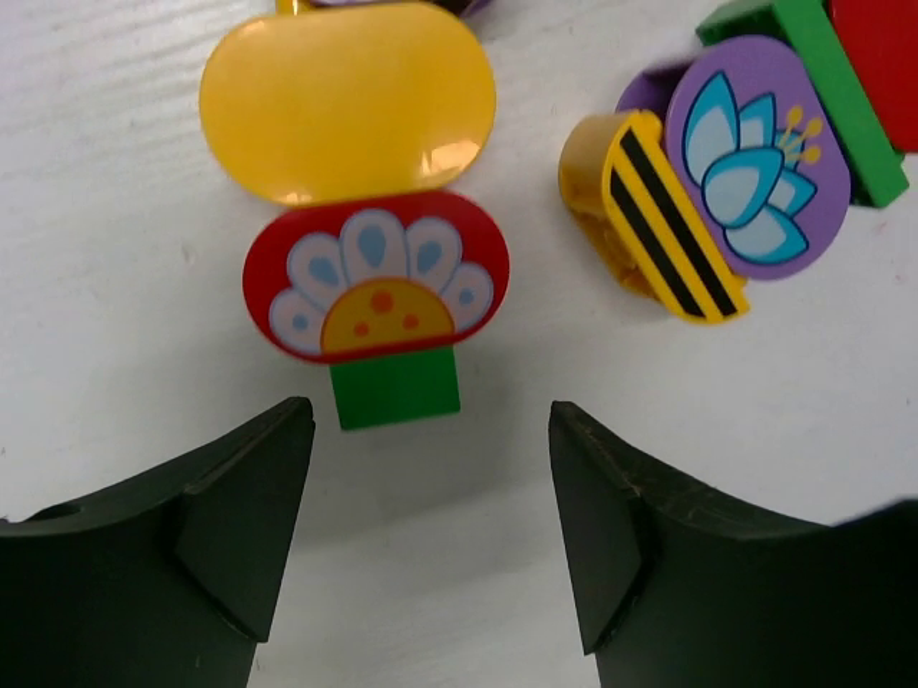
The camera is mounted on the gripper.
Question: What's the span of the green brick at column 398, row 392 along its longest direction? No need to be exact. Tell me briefly.
Answer: Around 3 cm long.

Question: What distance is the green brick at column 398, row 392 from the camera at? No need to be exact. Tell me briefly.
Answer: Approximately 15 cm.

